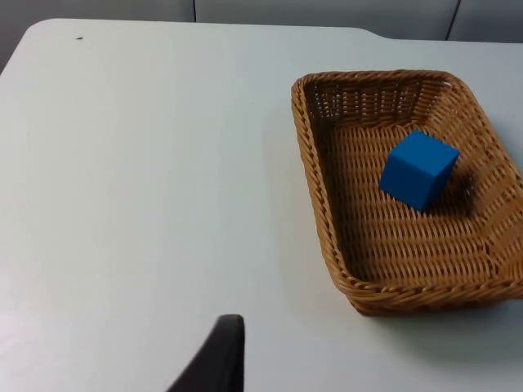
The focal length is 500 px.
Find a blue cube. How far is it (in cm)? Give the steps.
Pixel: (420, 163)
Edges: (401, 201), (433, 138)
Apparent size = √((433 − 401)² + (201 − 138)²) = 71 px
Actual size ≈ 7.1 cm
Depth = focal length × actual size / apparent size = 500 × 7.1 / 71 = 50.0 cm
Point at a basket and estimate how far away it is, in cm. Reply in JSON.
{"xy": [398, 259], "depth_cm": 47.7}
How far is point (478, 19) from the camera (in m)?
0.79
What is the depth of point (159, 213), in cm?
51.4
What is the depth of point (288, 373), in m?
0.41
